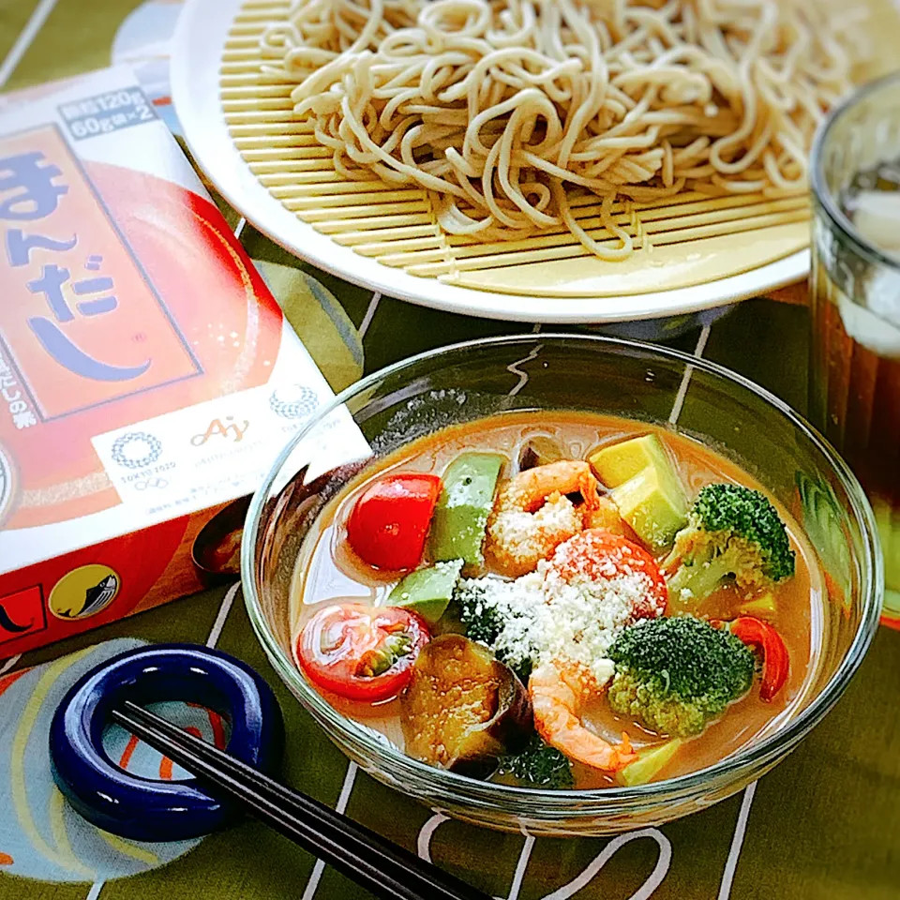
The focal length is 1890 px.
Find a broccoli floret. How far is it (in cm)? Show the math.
Pixel: (678, 672)
Edge pixels: (612, 680), (755, 663)
Apparent size = sqrt((755 - 612)^2 + (680 - 663)^2) = 144 px
Actual size: about 3.4 cm
Distance = focal length * actual size / apparent size = 1890 * 3.4 / 144 = 44.6 cm
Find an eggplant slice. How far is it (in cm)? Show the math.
Pixel: (464, 708)
Edge pixels: (434, 638), (490, 772)
Apparent size = sqrt((490 - 434)^2 + (772 - 638)^2) = 145 px
Actual size: about 3.4 cm
Distance = focal length * actual size / apparent size = 1890 * 3.4 / 145 = 44.3 cm
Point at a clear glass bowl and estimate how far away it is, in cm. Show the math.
Pixel: (589, 391)
Edge pixels: (251, 513), (879, 569)
Apparent size = sqrt((879 - 251)^2 + (569 - 513)^2) = 630 px
Actual size: about 16.7 cm
Distance = focal length * actual size / apparent size = 1890 * 16.7 / 630 = 50.1 cm
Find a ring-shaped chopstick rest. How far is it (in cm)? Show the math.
Pixel: (145, 687)
Edge pixels: (59, 788), (265, 683)
Apparent size = sqrt((265 - 59)^2 + (788 - 683)^2) = 231 px
Actual size: about 5.7 cm
Distance = focal length * actual size / apparent size = 1890 * 5.7 / 231 = 46.6 cm
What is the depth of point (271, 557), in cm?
48.6
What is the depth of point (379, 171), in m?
0.591
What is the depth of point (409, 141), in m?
0.597
